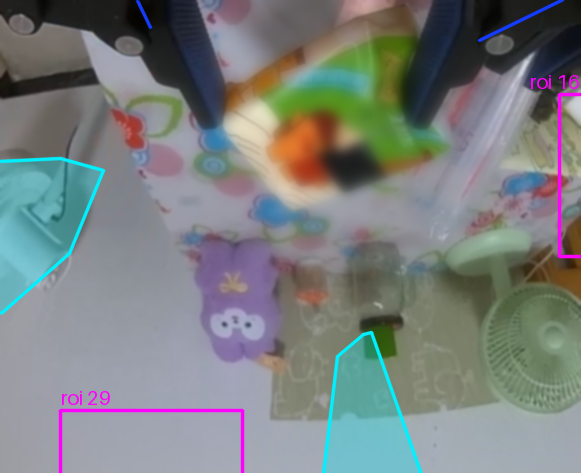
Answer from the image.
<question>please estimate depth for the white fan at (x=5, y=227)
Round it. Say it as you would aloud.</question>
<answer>fifty-seven centimetres</answer>
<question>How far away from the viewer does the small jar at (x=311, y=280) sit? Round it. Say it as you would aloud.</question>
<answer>sixty-six centimetres</answer>
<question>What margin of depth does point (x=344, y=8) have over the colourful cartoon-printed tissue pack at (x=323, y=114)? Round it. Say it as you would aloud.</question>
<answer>fifteen centimetres</answer>
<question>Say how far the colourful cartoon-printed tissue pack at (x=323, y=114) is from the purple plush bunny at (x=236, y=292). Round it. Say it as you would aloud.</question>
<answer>fifty-one centimetres</answer>
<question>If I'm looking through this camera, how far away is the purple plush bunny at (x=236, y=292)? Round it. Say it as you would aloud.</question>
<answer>sixty centimetres</answer>
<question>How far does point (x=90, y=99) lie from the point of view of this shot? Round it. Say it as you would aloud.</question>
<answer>one hundred centimetres</answer>
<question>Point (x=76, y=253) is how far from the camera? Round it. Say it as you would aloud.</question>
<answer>seventy-seven centimetres</answer>
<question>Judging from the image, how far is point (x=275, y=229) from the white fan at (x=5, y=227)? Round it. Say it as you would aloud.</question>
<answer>fifty-one centimetres</answer>
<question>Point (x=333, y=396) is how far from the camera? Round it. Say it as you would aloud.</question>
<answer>sixty-five centimetres</answer>
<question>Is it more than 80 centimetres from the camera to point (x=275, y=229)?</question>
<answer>no</answer>
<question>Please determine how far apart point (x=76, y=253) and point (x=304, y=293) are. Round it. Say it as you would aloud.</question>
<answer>fifty-three centimetres</answer>
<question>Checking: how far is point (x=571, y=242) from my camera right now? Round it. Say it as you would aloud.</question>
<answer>seventy-four centimetres</answer>
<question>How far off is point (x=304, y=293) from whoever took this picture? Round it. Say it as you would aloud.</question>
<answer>sixty-three centimetres</answer>
